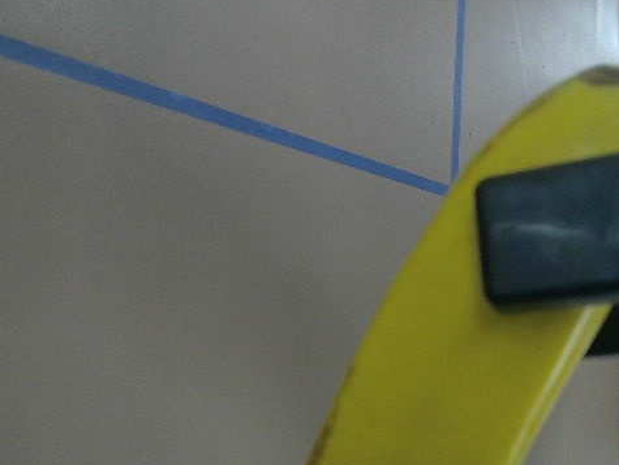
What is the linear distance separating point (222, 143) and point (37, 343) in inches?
5.91

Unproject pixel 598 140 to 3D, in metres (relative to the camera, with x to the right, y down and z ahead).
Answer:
(0.050, -0.016, 0.106)

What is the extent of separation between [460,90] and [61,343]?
0.395 m

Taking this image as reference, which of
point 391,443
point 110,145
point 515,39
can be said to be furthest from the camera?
point 515,39

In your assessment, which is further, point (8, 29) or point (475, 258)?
point (8, 29)

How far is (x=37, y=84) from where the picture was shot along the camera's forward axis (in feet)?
0.942

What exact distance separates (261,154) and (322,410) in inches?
6.85

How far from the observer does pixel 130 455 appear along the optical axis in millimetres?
306

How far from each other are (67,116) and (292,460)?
24.3cm

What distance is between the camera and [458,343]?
10.1 centimetres

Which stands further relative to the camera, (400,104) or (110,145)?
(400,104)

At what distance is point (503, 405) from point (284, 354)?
29.4cm

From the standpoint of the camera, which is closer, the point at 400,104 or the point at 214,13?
the point at 214,13

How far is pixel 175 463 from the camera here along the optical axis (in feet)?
1.060

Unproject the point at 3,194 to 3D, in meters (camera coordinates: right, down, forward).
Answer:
(-0.137, -0.017, 0.273)

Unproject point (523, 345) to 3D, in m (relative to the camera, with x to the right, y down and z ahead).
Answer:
(0.035, 0.018, 0.097)

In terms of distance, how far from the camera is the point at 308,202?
0.402 metres

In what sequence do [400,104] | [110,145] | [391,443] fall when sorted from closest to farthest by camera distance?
[391,443] < [110,145] < [400,104]

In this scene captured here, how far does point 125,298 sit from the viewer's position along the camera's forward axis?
310 mm

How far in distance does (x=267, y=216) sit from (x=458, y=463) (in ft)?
0.953

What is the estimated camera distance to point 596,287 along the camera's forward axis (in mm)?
90

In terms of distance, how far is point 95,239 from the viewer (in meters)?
0.301

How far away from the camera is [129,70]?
32.0 cm
